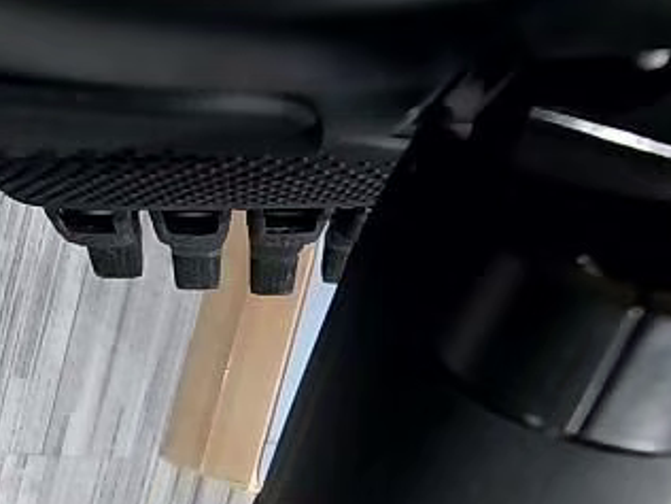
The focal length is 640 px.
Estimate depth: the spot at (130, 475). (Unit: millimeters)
The depth is 990 mm.
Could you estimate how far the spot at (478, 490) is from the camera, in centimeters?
It's about 6.5 cm away.
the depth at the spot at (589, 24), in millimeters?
54 mm.
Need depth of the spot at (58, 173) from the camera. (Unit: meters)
It's roughly 0.098 m from the lens.
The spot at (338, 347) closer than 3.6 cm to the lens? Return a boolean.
false
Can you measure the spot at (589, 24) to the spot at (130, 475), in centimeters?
107.1 cm
